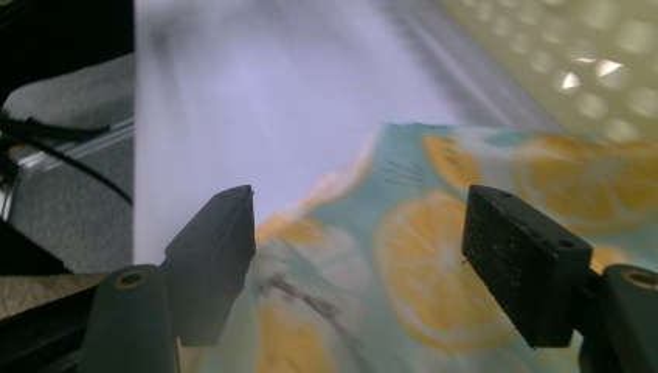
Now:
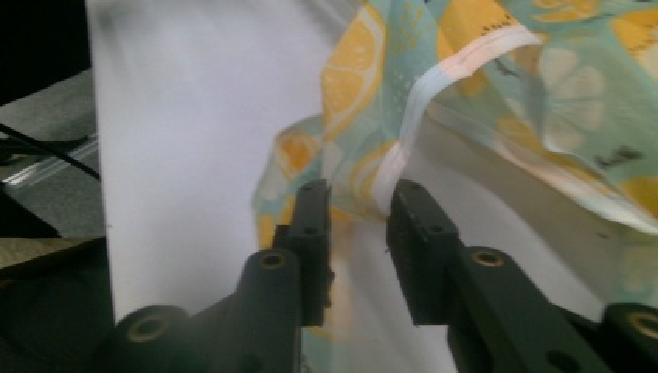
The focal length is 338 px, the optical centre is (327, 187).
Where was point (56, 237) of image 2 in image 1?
[62, 272]
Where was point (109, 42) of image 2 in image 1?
[160, 72]
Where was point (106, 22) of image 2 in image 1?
[159, 41]
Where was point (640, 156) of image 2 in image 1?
out of view
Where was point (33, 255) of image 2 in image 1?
[28, 304]
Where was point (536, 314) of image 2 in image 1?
on the gripper
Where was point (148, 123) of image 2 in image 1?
hidden
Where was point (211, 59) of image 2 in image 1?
[304, 125]
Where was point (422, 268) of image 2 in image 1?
on the gripper
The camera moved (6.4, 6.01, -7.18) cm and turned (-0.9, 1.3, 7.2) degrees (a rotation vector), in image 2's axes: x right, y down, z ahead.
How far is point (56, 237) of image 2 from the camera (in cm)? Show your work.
Same point in image 1: (62, 272)
Lens distortion: small
Without the rotation = (62, 272) rotated by (0.9, -1.3, -7.2) degrees = (63, 301)
Disparity in y = 301 - 237 = 64 px
Pixels from centre = 301 - 187 = 114 px
Depth = (focal length * move down - pixels from centre * move ahead) / disparity = (338 * 6.01 - 114 * (-7.18)) / 64 = (2031.38 - (-818.52)) / 64 = 2849.9 / 64 = 44.5 cm
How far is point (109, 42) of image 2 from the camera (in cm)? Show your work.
Same point in image 1: (160, 72)
Lens distortion: small
Without the rotation = (160, 72) rotated by (0.9, -1.3, -7.2) degrees = (136, 87)
Disparity in y = 87 - 42 = 45 px
Pixels from centre = 87 - 187 = -100 px
Depth = (focal length * move down - pixels from centre * move ahead) / disparity = (338 * 6.01 - (-100) * (-7.18)) / 45 = (2031.38 - 718) / 45 = 1313.38 / 45 = 29.2 cm
